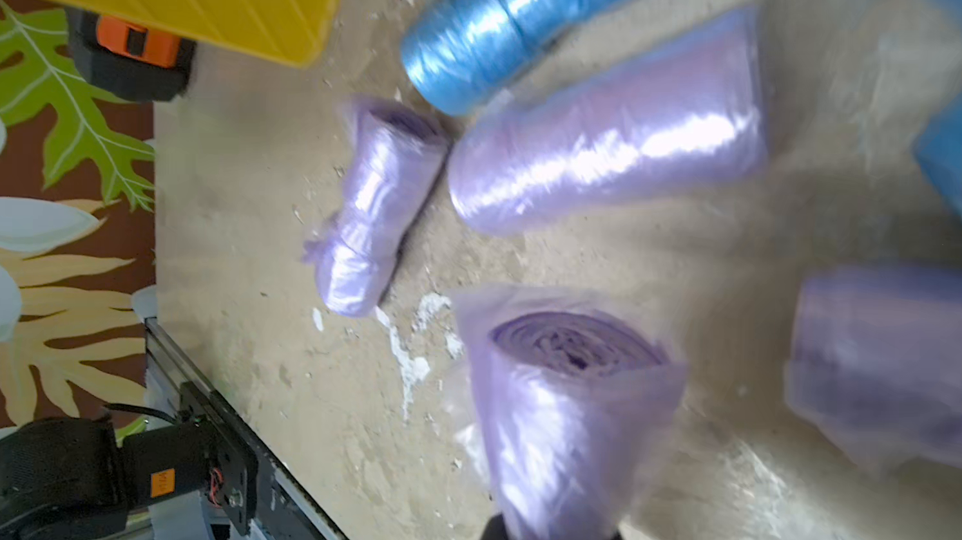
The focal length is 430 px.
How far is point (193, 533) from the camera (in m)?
0.501
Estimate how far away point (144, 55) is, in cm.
39.8
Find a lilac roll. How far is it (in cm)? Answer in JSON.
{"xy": [658, 127], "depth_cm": 11.2}
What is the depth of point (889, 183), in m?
0.107
